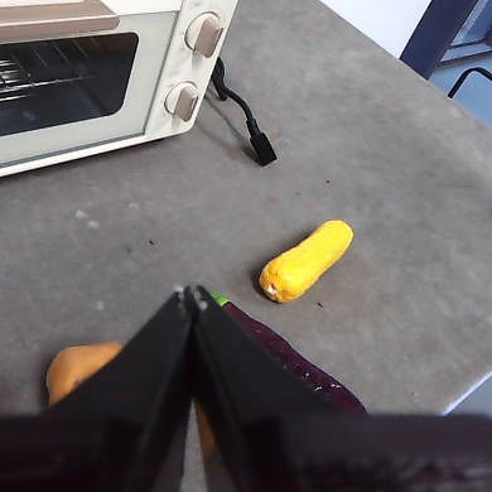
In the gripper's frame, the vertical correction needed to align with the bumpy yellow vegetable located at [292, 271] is 0.168 metres down.
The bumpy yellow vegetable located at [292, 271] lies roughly 0.383 metres from the fingertips.
